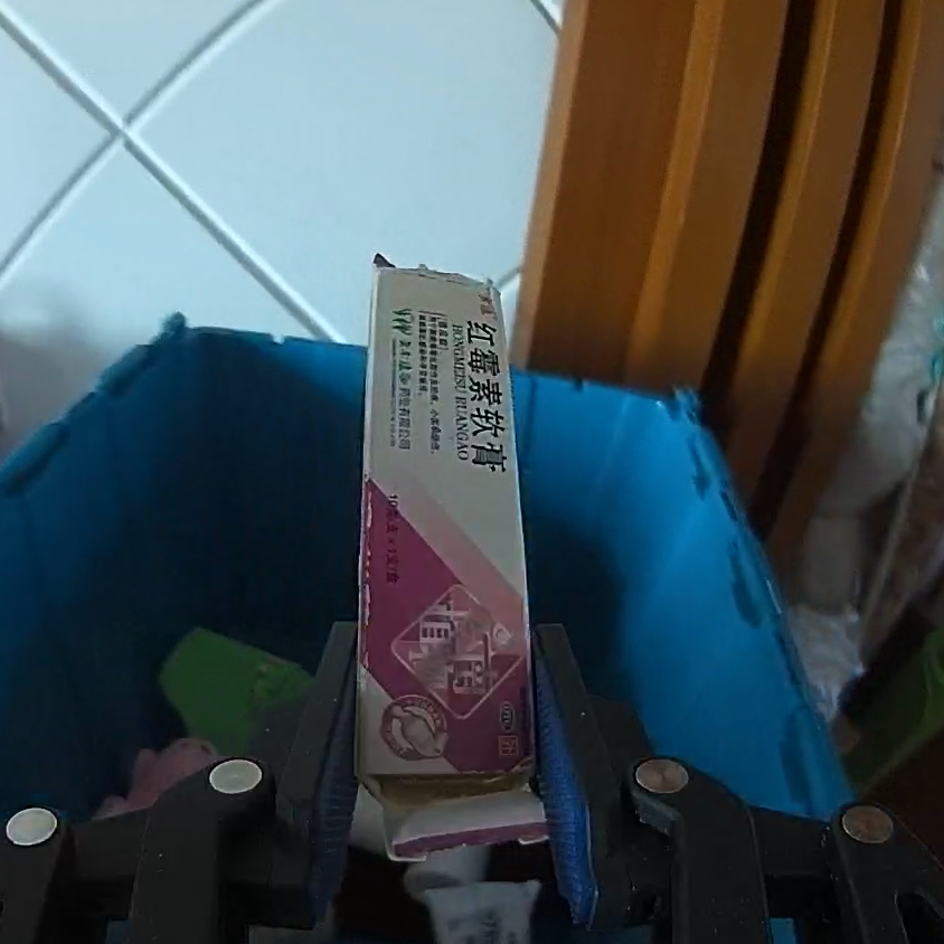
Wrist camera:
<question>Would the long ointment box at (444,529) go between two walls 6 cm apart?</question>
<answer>Yes.</answer>
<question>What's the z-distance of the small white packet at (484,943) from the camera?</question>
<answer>35.3 cm.</answer>
